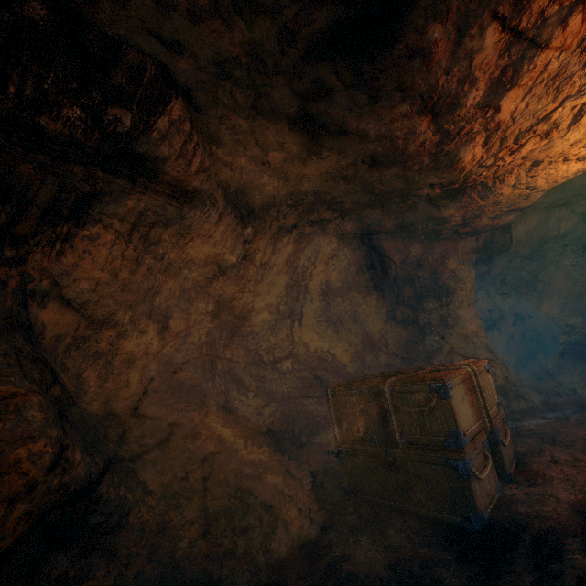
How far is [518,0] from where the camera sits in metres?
2.54

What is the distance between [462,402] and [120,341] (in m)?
4.99

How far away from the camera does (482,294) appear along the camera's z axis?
16609 millimetres

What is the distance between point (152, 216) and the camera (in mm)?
3824

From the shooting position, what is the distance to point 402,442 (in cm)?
416

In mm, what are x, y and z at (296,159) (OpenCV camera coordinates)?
(47, -1964, 4320)

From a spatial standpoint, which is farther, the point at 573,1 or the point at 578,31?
the point at 578,31

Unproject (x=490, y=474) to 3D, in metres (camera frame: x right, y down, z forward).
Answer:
(2.69, 2.48, 3.99)

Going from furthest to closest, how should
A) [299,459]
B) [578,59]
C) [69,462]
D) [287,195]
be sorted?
[299,459] → [287,195] → [578,59] → [69,462]

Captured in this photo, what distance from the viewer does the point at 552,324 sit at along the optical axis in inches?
686

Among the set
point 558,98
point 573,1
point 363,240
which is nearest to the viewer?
point 573,1

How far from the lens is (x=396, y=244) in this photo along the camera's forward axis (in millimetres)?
8383

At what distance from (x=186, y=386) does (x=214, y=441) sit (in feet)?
4.61

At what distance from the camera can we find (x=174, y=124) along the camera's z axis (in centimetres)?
301

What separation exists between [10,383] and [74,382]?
2123 millimetres

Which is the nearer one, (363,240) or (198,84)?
(198,84)

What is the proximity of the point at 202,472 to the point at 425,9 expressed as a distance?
5.68 meters

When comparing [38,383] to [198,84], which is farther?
[198,84]

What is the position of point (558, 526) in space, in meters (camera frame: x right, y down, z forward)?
(2.87, 2.54, 3.18)

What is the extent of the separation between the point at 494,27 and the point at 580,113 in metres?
1.92

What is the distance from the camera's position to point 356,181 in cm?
476

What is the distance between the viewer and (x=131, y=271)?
3.89 metres

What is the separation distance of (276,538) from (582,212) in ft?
37.6
